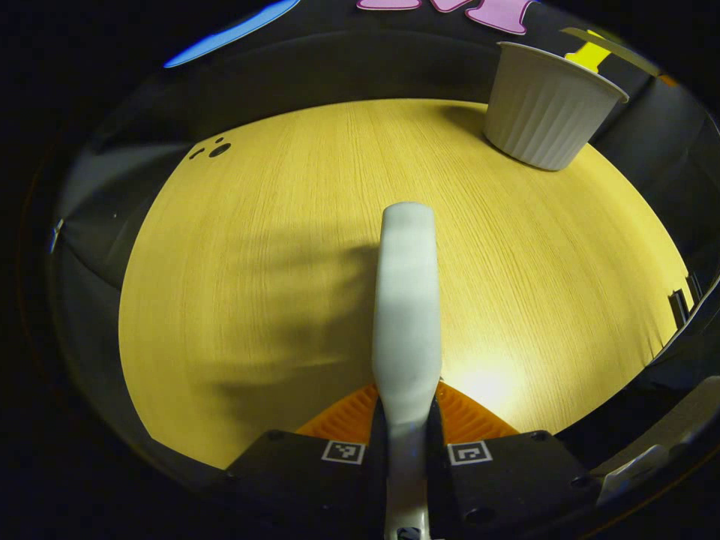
Query: What is the distance between the camera and the wooden desktop at pixel 247,301?
Result: 22.7 cm
Query: Let me know the depth of the white small broom at pixel 408,301.
Result: 12.1 cm
Query: Is the spot at pixel 320,170 more distant from the camera than 50 cm? (yes/no)
Result: no
Query: I'm checking: the spot at pixel 313,118 further than 20 cm from the camera? (yes/no)
Result: yes
